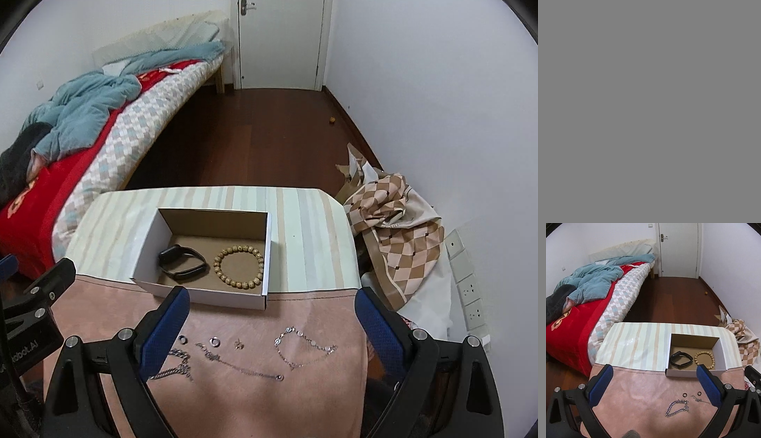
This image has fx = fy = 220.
1. How far does the open cardboard box located at (148,243) lie from the point of view of this shot? Measure in centimetres. A rough figure will do.
approximately 28 cm
2. How far from the camera would you say the black wristband located at (183,262) is? Measure in centimetres. A rough figure will do.
approximately 32 cm
3. How far away does the earring located at (239,344) sit from the point where this was shot? Measure in centimetres. A rough figure will do.
approximately 25 cm
